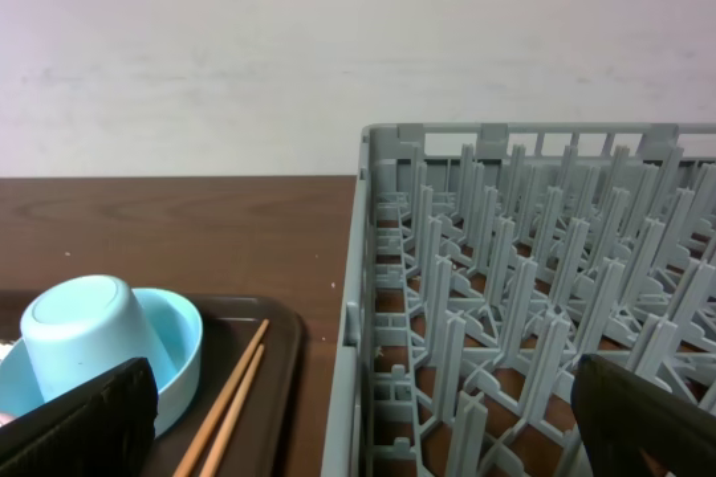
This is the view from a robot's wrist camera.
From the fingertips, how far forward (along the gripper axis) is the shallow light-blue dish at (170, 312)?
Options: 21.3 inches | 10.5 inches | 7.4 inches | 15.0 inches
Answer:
7.4 inches
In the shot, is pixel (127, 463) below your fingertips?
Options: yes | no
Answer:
yes
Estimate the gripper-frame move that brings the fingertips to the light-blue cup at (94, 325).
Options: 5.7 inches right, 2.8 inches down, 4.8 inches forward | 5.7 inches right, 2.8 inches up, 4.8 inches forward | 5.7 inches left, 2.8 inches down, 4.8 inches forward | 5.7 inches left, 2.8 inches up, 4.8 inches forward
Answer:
5.7 inches left, 2.8 inches down, 4.8 inches forward
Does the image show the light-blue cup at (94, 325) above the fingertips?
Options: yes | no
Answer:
yes
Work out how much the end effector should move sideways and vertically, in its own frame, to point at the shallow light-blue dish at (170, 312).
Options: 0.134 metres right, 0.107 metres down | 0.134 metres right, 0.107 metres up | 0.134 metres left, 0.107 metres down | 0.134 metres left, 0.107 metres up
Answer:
0.134 metres left, 0.107 metres down
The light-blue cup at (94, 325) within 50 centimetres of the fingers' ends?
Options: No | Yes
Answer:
Yes
